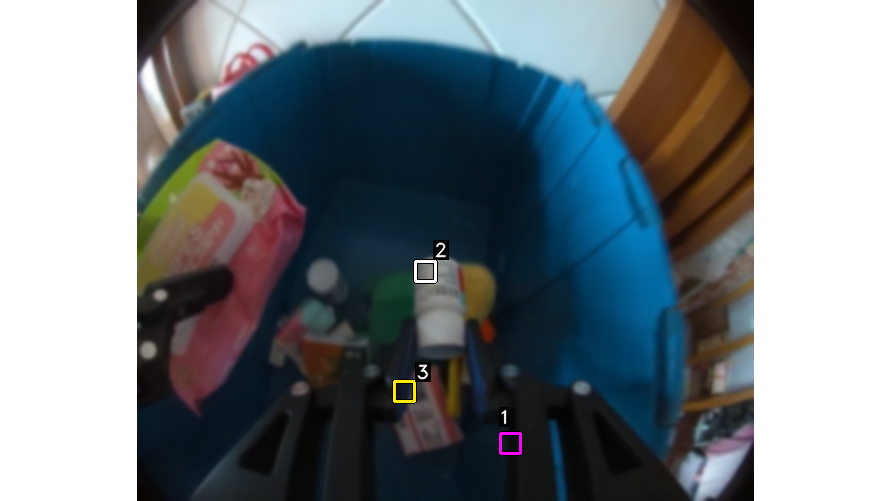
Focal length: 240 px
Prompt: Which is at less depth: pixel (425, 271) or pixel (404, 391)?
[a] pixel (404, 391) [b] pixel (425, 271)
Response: a

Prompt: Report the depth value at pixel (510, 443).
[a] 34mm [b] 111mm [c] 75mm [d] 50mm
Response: d

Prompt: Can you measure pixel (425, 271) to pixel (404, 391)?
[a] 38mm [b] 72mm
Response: b

